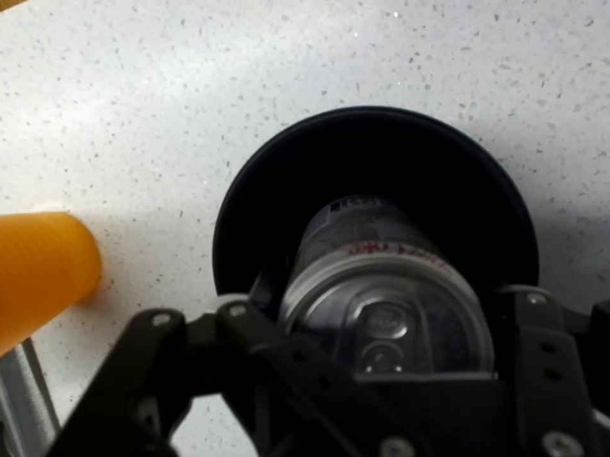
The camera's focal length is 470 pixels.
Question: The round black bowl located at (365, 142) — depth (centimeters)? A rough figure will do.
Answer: 17 centimetres

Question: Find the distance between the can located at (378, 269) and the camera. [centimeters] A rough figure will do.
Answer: 12 centimetres

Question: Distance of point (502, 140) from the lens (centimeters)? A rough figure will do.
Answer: 22 centimetres

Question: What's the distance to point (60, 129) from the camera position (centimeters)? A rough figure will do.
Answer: 26 centimetres

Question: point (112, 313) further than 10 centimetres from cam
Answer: yes

